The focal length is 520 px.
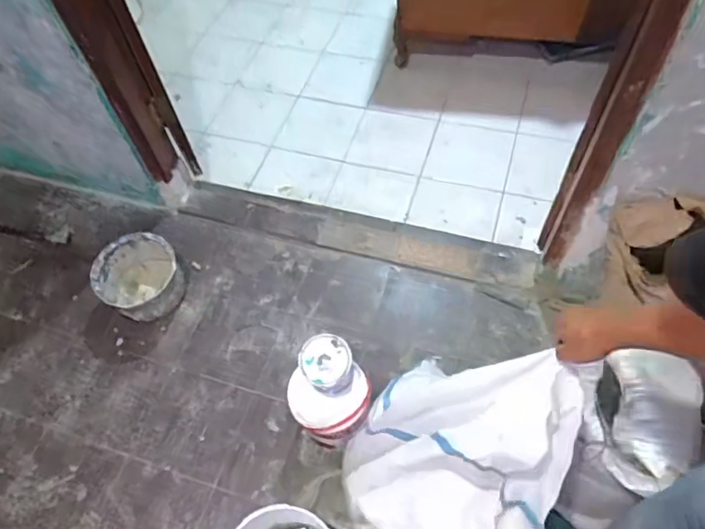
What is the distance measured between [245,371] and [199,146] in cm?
109.4

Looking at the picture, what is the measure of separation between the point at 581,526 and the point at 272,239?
116.0 centimetres

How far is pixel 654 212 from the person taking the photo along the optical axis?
1.01 metres

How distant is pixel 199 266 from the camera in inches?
65.24

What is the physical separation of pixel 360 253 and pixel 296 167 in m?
0.53

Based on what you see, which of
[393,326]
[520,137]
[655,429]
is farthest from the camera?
[520,137]

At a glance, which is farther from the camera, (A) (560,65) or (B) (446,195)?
(A) (560,65)

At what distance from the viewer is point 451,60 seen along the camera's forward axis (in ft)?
7.48

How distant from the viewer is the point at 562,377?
730 millimetres

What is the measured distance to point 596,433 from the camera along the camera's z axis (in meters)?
0.93

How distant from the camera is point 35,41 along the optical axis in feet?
4.18

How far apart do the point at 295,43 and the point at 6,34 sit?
1.51 m

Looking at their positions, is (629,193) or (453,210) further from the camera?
(453,210)

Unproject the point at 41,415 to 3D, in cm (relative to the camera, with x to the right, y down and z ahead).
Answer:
(-86.1, 41.8, 143.9)

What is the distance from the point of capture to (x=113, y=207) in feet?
5.90

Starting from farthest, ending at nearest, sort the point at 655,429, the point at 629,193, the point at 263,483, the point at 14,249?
the point at 14,249, the point at 263,483, the point at 629,193, the point at 655,429

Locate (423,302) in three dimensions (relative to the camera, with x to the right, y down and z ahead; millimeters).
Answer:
(213, 112, 1548)

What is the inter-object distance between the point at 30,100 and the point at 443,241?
1294 millimetres

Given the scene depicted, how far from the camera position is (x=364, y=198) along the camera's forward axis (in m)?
1.92

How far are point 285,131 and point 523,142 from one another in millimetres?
919

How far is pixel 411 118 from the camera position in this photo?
2.06 metres

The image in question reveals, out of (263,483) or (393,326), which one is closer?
(263,483)

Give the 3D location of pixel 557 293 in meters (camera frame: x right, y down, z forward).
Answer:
(0.574, 0.082, 1.450)
